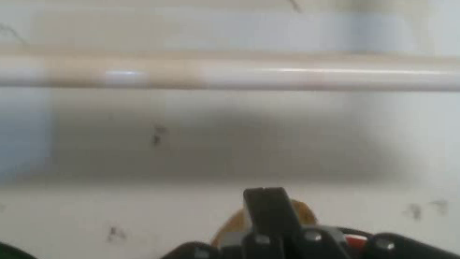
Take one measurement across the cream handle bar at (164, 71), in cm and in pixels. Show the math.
Real size ~ 1.5 cm
Edge pixels: (164, 56), (164, 88)
Size in pixels = 88 - 56 = 32 px
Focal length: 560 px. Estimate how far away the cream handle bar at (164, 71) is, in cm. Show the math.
Depth = focal length * real size / size in pixels = 560 * 1.5 / 32 = 26.2 cm
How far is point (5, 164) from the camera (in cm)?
35.6
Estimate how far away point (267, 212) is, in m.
0.153
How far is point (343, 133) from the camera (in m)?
0.397
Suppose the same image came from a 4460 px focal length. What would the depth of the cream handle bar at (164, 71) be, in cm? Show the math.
Depth = focal length * real size / size in pixels = 4460 * 1.5 / 32 = 209.1 cm
